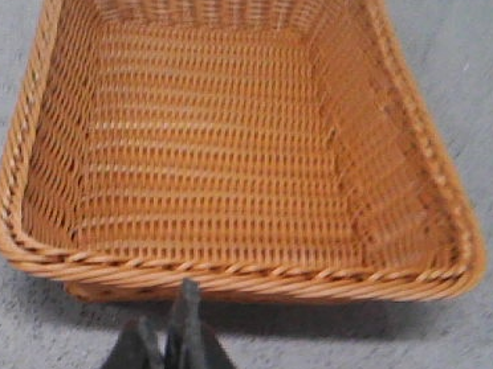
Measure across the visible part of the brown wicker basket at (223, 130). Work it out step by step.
Real size ≈ 24.4 cm
Opposite edges: (11, 119), (430, 122)
Apparent size = √((430 - 11)² + (122 - 119)²) = 419 px
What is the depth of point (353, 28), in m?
0.483
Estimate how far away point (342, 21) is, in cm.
49.9
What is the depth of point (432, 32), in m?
0.595
